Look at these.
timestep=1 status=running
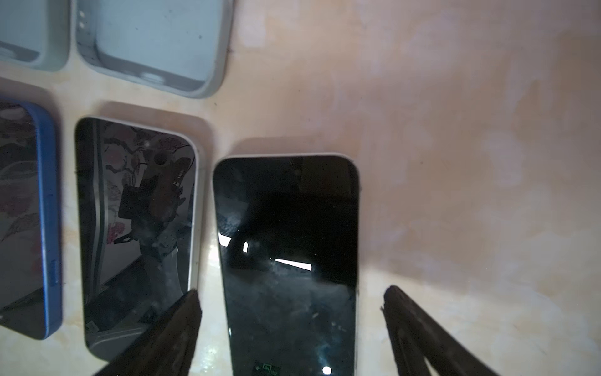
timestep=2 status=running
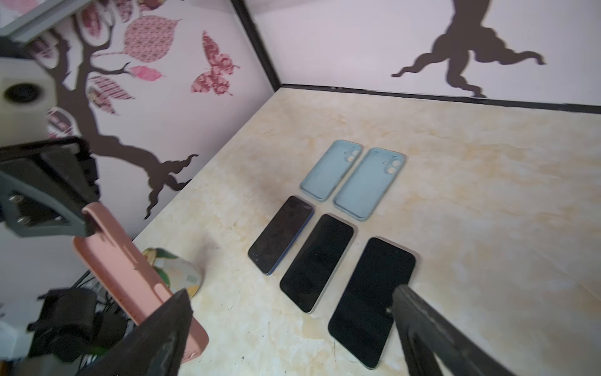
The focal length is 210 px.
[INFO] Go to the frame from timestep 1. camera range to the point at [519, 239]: 9.9 centimeters
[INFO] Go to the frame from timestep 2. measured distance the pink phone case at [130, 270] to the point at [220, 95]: 66.5 centimeters
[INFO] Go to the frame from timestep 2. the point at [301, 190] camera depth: 45.8 centimeters
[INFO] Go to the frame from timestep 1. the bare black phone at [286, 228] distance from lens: 10.3 centimeters
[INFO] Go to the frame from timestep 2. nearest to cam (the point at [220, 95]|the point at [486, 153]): the point at [486, 153]
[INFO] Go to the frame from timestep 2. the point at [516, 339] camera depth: 22.2 centimeters
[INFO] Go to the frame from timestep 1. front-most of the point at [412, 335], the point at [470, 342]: the point at [412, 335]
